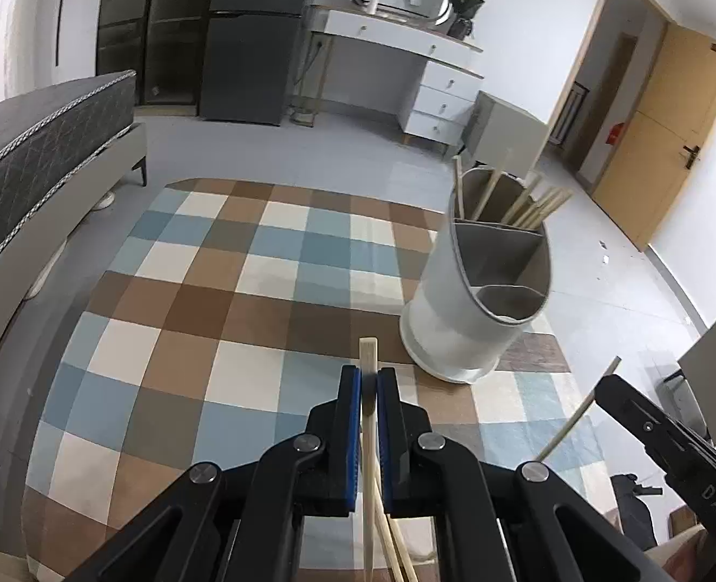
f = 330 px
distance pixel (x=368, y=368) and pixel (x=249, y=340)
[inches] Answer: about 8.3 in
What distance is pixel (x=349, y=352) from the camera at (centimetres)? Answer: about 32.2 cm
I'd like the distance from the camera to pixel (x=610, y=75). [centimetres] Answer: about 248.3 cm
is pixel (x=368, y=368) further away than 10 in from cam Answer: no
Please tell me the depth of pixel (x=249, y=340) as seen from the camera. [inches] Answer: about 12.0 in
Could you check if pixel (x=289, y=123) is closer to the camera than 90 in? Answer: yes
